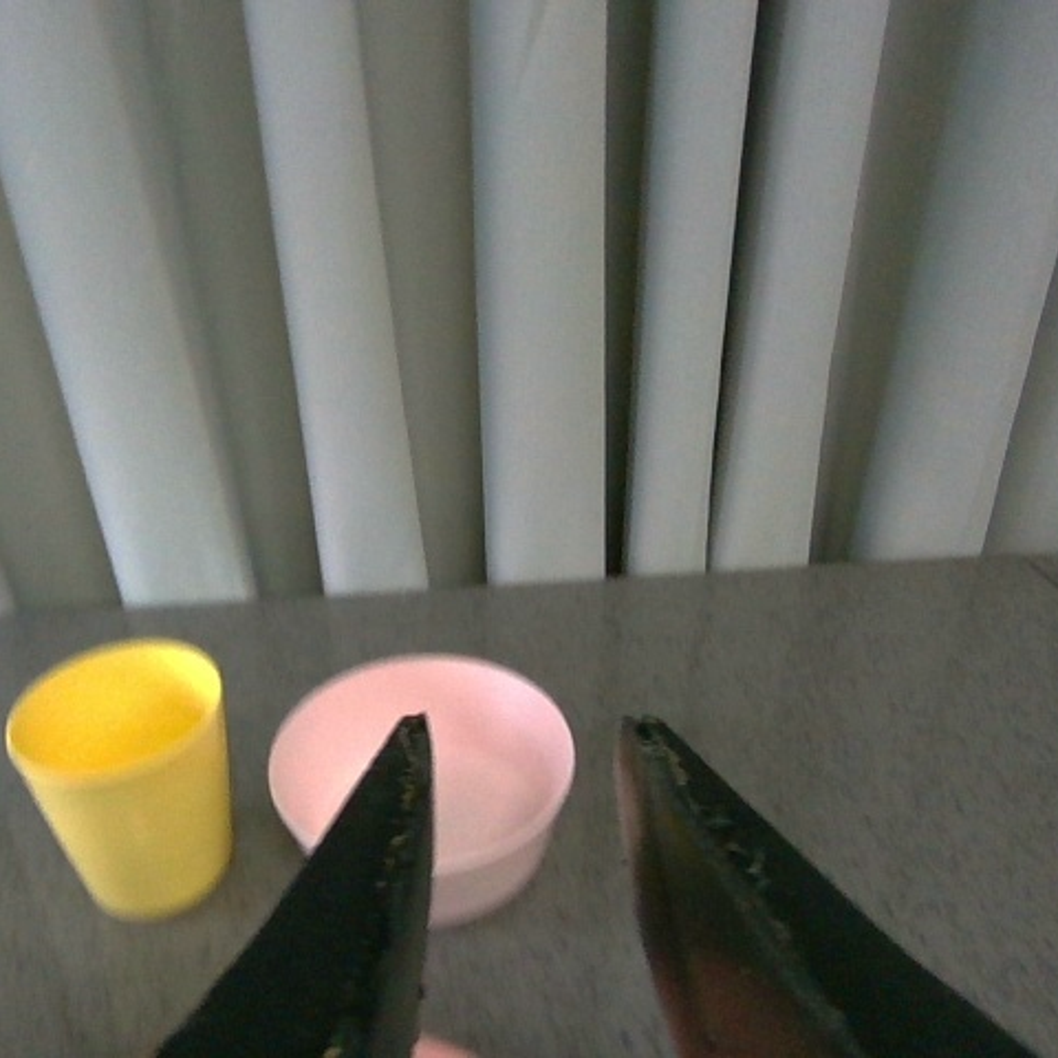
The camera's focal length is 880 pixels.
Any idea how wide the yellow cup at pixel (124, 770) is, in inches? Roughly 2.8in.
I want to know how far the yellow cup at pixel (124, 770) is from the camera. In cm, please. Looks like 29.8cm.
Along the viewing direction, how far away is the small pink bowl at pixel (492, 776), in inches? Somewhere near 15.5in.
